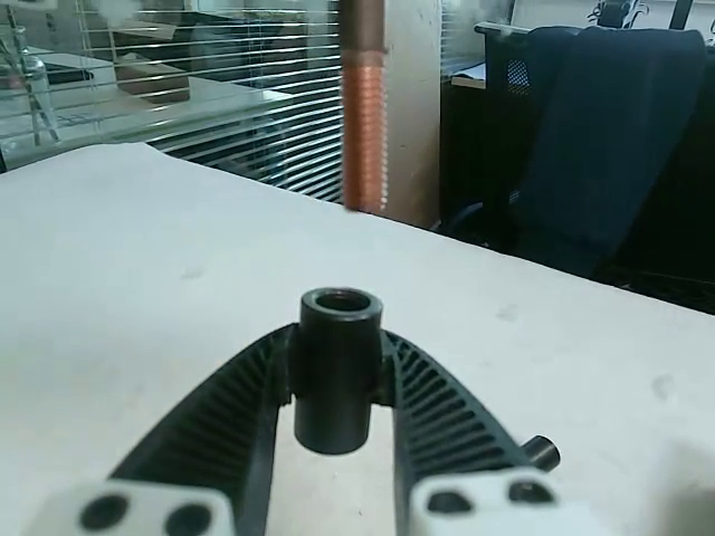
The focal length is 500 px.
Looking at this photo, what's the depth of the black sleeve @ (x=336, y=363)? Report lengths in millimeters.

126

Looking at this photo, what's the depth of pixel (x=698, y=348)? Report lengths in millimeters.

389

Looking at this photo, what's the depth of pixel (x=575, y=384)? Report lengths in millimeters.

346

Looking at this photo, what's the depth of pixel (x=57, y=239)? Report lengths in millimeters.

523

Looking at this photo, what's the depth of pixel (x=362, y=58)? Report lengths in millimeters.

103

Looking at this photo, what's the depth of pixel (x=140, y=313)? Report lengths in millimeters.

415

